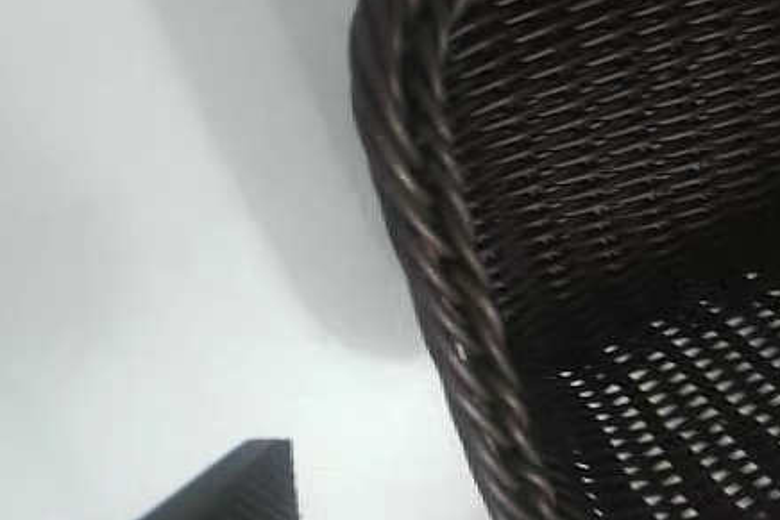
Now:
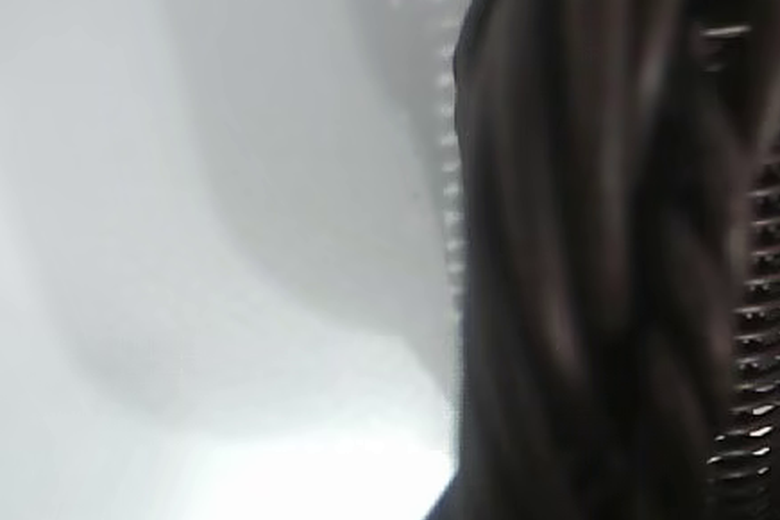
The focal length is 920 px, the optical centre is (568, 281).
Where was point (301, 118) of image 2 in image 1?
[256, 35]
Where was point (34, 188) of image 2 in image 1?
[58, 80]
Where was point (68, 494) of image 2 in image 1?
[73, 327]
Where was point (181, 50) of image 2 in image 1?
out of view
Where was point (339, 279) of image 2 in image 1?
[284, 161]
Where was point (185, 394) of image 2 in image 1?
[165, 248]
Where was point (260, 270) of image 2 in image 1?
[224, 151]
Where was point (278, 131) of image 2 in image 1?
[239, 44]
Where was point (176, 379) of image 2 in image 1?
[159, 236]
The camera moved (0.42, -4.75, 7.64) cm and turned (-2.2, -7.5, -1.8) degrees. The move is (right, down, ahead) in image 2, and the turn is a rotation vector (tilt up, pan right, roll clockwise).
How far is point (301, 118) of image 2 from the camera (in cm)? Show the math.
Same point in image 1: (256, 35)
Lens distortion: small
Corrected for the turn = (256, 35) rotated by (2.2, 7.5, 1.8) degrees = (391, -2)
Shift in y = -2 - 118 = -120 px
Pixels from centre = -2 - 281 = -283 px
Depth = (focal length * move down - pixels from centre * move ahead) / shift = (920 * (-4.75) - (-283) * 7.64) / (-120) = (-4370 - (-2162.12)) / (-120) = -2207.88 / (-120) = 18.4 cm
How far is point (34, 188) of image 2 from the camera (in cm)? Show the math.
Same point in image 1: (58, 80)
Lens distortion: small
Corrected for the turn = (58, 80) rotated by (2.2, 7.5, 1.8) degrees = (208, 43)
Shift in x = 208 - 34 = 174 px
Pixels from centre = 208 - 568 = -360 px
Depth = (focal length * move right - pixels from centre * move ahead) / shift = (920 * 0.42 - (-360) * 7.64) / 174 = (386.4 - (-2750.4)) / 174 = 3136.8 / 174 = 18.0 cm
